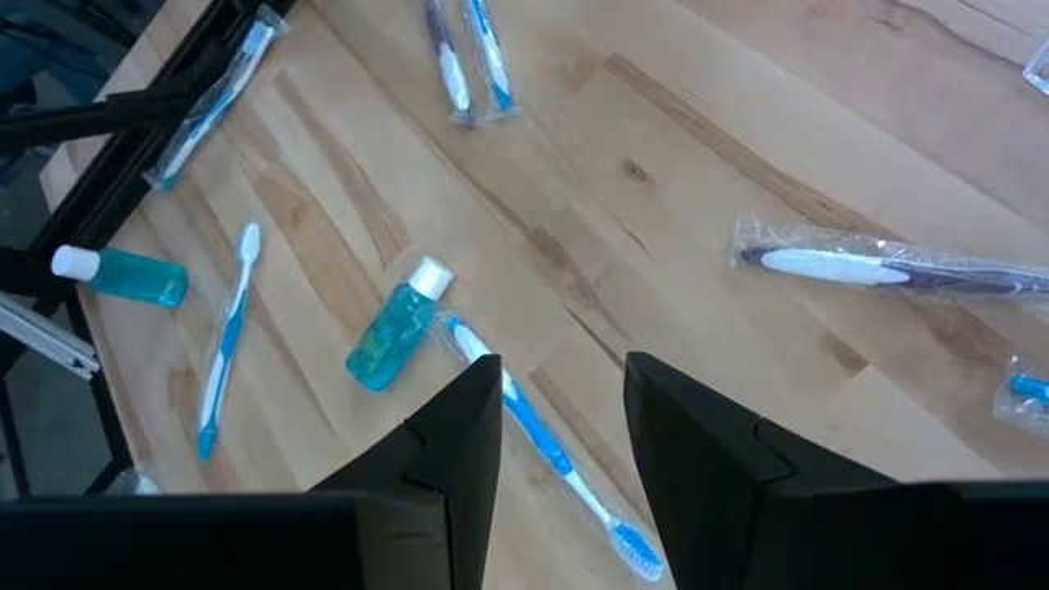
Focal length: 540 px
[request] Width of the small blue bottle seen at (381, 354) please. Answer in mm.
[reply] 31
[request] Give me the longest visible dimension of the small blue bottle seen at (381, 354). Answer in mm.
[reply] 91
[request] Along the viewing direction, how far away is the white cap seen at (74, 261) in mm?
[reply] 391
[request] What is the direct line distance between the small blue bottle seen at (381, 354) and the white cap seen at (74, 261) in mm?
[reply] 256
